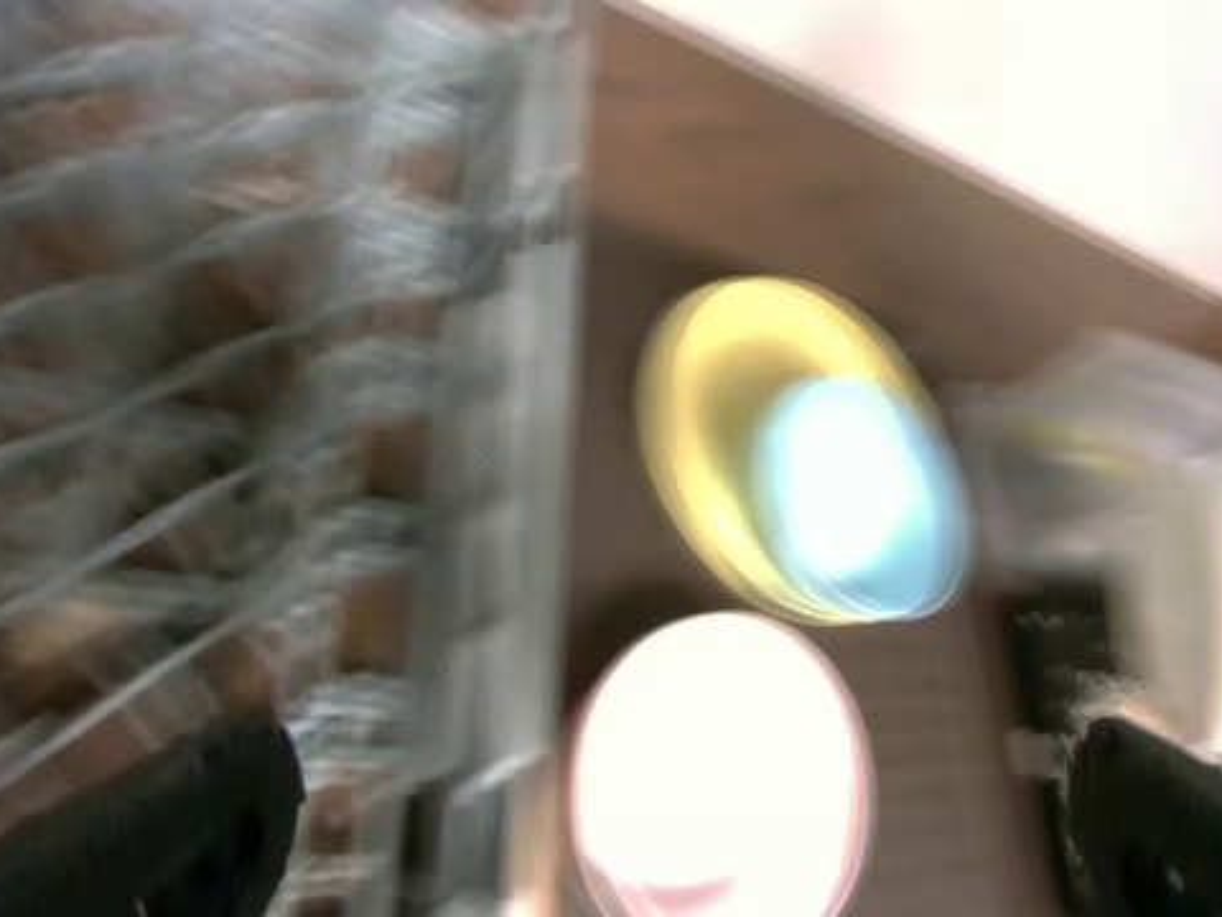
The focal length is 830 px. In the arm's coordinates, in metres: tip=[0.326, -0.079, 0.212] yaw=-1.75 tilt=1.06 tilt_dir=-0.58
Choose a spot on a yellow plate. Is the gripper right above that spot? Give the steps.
Yellow plate: at (759, 332)
Spot straight below the gripper: (280, 825)
Offset right in the picture ≈ 0.186 m
Offset up in the picture ≈ 0.252 m
Picture right, in the arm's axes = (cos(yaw), sin(yaw)) = (cos(-1.75), sin(-1.75)) = (-0.178, -0.984)
Picture up, in the arm's axes = (-sin(yaw), cos(yaw)) = (0.984, -0.178)
Move = offset right × picture right + offset up × picture up = 0.186 × (-0.178, -0.984) + 0.252 × (0.984, -0.178) = (0.215, -0.228) m
Target = tip + move = (0.326, -0.079) + (0.215, -0.228) = (0.541, -0.307) m
Length of the move = √(0.215² + (-0.228)²) = 0.313 m
Lined up (within 0.02 m)? 0.313 ≥ 0.02, so no
